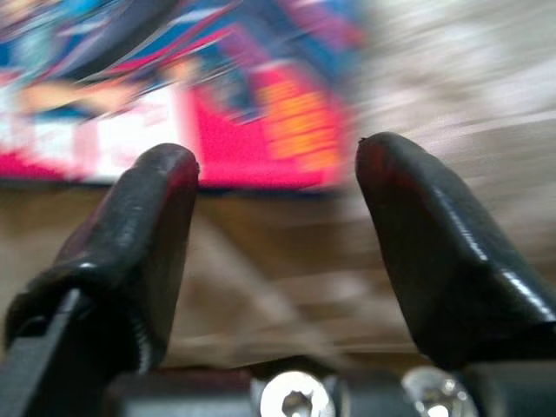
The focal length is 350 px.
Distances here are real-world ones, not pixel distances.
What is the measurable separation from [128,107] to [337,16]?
86 millimetres

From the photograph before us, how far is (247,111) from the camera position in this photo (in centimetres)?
12.3

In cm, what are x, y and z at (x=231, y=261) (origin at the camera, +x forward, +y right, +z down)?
(12.9, -1.6, 2.1)

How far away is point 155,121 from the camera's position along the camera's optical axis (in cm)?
13.0

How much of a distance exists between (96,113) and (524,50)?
154mm

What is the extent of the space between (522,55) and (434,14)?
3.2cm

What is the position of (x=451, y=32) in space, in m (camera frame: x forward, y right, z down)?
(0.118, 0.060, -0.059)

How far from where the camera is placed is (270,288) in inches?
5.10

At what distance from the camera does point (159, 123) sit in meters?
0.130

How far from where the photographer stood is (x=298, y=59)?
0.124m

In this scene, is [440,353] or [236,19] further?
[236,19]

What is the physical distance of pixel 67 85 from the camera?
14.4 centimetres

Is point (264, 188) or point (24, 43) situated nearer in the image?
point (264, 188)

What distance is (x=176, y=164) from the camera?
0.080 m

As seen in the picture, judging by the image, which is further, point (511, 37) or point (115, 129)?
point (115, 129)

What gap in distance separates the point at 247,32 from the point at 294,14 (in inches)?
0.75

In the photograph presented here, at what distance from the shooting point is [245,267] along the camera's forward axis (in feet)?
0.422

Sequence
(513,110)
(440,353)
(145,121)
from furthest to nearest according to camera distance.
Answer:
(145,121) → (513,110) → (440,353)

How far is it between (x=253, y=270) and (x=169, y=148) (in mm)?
58

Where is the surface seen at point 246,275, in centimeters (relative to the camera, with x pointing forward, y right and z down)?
(13.0, -1.1, 2.6)

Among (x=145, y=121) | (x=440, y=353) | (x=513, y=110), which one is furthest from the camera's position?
(x=145, y=121)

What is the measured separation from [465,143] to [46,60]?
171 mm

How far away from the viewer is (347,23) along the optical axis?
12.4 centimetres
